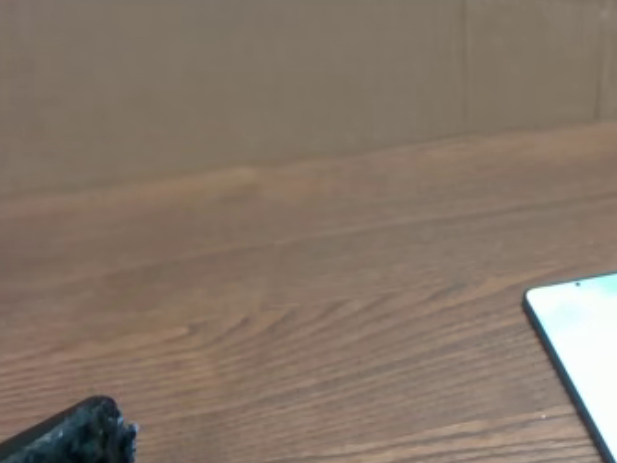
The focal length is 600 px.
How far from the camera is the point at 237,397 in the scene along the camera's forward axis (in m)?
0.353

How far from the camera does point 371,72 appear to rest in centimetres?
59.4

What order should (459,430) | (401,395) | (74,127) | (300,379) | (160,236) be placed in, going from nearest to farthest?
(459,430) → (401,395) → (300,379) → (160,236) → (74,127)

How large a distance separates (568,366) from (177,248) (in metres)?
0.324

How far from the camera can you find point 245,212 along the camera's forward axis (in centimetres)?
54.9

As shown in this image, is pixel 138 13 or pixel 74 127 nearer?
pixel 138 13

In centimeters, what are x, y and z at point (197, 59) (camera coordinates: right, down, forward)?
(-10.3, -16.4, 59.3)

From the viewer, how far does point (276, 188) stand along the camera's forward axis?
1.904ft

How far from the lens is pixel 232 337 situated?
0.400 metres

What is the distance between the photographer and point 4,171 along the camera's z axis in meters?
0.651

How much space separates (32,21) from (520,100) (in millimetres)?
471

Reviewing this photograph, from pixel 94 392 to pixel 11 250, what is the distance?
0.230m

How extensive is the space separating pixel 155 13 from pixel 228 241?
230 millimetres

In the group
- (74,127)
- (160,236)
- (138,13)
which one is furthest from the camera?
(74,127)

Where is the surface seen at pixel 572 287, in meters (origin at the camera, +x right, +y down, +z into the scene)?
(0.171, 0.037, 0.366)

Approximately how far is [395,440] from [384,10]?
415 mm

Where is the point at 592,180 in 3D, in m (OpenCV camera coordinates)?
(0.251, -0.045, 0.495)

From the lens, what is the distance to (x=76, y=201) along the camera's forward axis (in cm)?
62.5

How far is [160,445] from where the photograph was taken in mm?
334

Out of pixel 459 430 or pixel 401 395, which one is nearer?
pixel 459 430

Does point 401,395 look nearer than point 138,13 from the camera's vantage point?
Yes

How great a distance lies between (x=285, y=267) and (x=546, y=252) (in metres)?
0.195

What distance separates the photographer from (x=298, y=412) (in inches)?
13.14
